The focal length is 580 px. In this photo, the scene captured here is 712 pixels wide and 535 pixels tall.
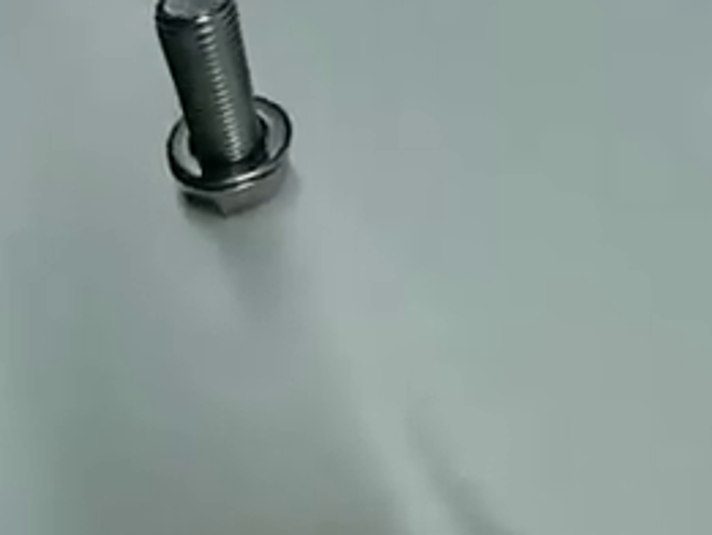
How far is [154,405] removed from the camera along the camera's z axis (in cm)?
14.2

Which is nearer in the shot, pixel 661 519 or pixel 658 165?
pixel 661 519

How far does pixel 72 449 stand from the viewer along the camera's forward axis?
0.135 metres

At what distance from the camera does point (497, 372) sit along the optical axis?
0.147 meters

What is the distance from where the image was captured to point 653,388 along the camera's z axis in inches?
5.72

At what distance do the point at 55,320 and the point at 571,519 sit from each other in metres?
0.155

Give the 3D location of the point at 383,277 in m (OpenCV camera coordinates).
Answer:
(0.008, 0.003, 0.162)

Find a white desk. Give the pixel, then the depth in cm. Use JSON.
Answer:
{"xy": [705, 165], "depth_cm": 19.3}

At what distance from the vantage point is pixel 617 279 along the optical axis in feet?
0.536

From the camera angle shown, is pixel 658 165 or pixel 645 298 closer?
pixel 645 298

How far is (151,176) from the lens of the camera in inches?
7.22

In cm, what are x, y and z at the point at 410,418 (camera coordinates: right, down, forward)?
(1.4, 3.8, 14.0)

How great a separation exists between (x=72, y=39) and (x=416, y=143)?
0.171 m

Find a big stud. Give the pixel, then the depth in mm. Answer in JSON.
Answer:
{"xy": [219, 88], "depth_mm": 139}

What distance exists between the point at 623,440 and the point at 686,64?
0.191 meters

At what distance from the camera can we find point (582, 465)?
0.440 feet

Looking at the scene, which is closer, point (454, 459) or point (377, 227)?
point (454, 459)

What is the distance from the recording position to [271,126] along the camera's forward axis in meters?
0.168

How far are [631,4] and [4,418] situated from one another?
12.78 inches
